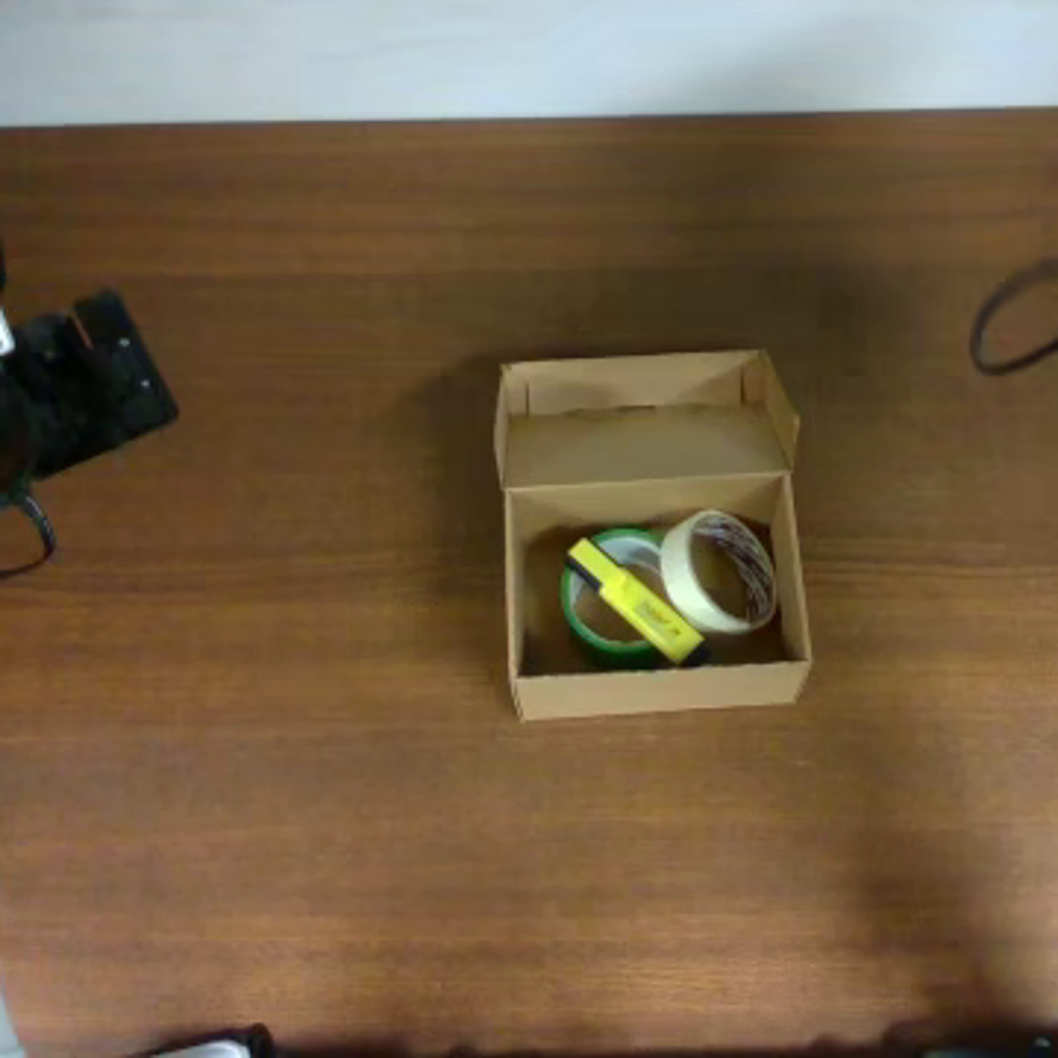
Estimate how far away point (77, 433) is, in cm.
61.1
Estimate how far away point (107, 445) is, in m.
0.614
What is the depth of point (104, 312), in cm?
62.9
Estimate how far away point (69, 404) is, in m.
0.608
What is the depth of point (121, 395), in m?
0.630
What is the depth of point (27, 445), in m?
0.568
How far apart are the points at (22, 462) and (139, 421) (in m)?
0.075
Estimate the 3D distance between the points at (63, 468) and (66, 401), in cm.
3.1
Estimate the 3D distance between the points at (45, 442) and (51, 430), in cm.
0.9
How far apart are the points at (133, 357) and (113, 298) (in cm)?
2.9
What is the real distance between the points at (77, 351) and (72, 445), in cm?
4.3
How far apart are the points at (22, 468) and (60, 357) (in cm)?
6.1
